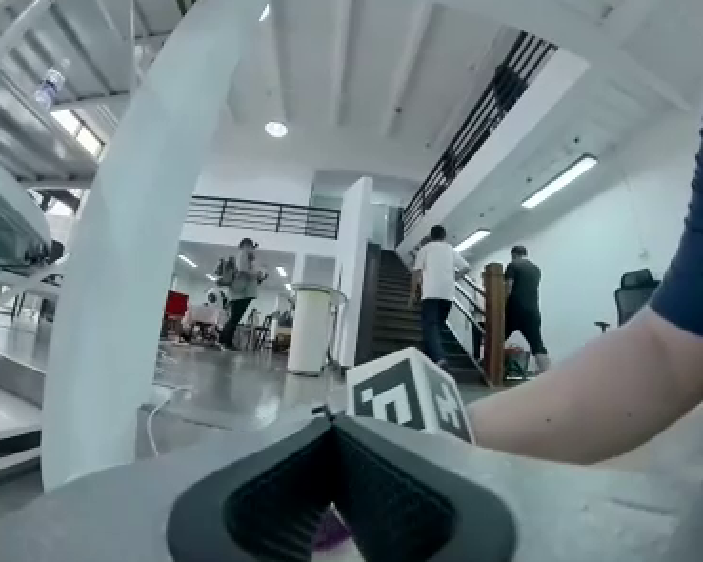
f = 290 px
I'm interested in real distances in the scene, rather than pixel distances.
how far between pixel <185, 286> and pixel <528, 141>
7.31 m

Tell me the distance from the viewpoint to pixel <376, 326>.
3.39 m

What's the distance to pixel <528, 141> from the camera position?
2.52 m

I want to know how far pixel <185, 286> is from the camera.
6.53 m

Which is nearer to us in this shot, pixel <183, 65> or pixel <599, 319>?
pixel <183, 65>

